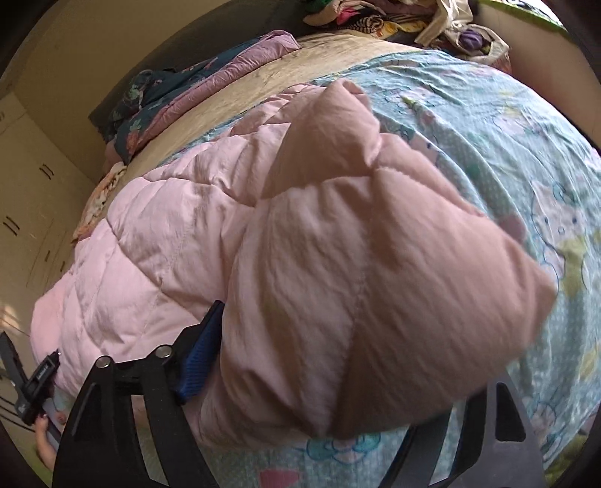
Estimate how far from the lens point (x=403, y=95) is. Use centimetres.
27.5 centimetres.
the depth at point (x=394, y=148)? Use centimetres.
6.6 centimetres.
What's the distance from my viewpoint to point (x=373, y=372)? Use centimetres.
4.7 centimetres.
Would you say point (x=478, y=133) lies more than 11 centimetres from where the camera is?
Yes.
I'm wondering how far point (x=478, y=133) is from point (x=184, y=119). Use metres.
1.088 metres.
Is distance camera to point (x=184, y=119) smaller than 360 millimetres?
No.
